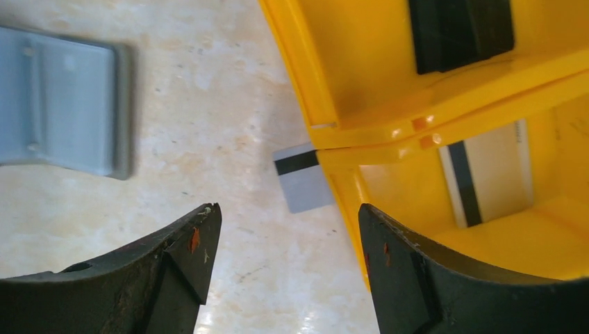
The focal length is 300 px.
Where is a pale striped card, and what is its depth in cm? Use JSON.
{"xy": [486, 174], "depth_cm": 23.2}
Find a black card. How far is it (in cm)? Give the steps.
Location: (458, 28)
Edges: (413, 37), (511, 26)
Size in pixels = sqrt((511 - 413)**2 + (37 - 26)**2) = 99 px
Actual size ~ 6.8 cm
Depth = focal length * actual size / size in pixels = 300 * 6.8 / 99 = 20.6 cm
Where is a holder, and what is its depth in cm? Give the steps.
Location: (62, 104)
Edges: (66, 168), (67, 35)
Size in pixels = sqrt((67 - 66)**2 + (168 - 35)**2) = 133 px
Actual size ~ 10.0 cm
Depth = focal length * actual size / size in pixels = 300 * 10.0 / 133 = 22.6 cm
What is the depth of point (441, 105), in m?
0.150
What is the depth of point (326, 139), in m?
0.193
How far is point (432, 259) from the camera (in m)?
0.080
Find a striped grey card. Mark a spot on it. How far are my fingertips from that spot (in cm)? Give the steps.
Where the fingertips would meet: at (286, 210), depth ~ 14.9 cm
Striped grey card: at (302, 184), depth ~ 24.5 cm
Forward = object depth - fingertip depth = 24.5 - 14.9 = 9.6 cm
Right of the fingertips ~ 1.0 cm
Down from the fingertips ~ -0.8 cm
Straight-line distance = sqrt(forward**2 + right**2 + down**2) = sqrt(9.6**2 + 1.0**2 + (-0.8)**2) = 9.7 cm
